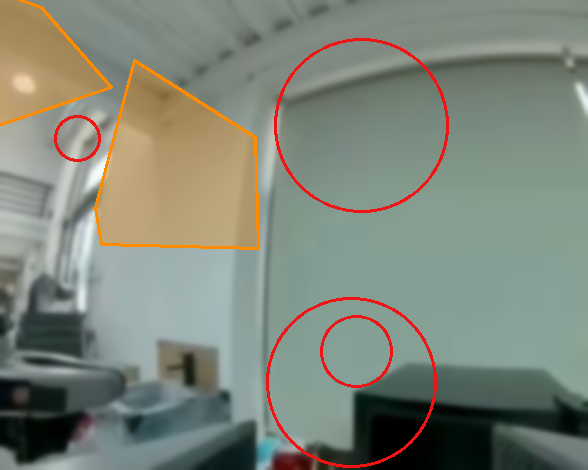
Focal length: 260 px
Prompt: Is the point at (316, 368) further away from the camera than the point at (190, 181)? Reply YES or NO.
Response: NO

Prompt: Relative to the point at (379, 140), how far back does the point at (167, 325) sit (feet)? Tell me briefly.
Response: Roughly 0.9ft.

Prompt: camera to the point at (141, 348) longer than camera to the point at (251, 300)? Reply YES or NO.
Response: YES

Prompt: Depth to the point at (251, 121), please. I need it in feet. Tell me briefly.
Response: Depth: 5.8ft.

